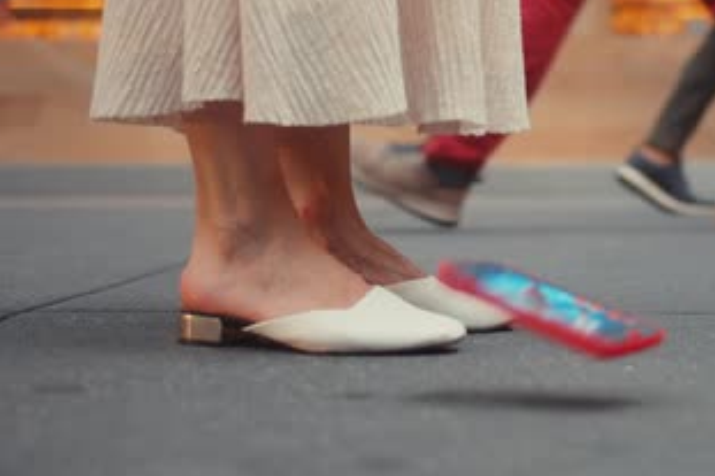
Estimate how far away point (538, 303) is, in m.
1.27
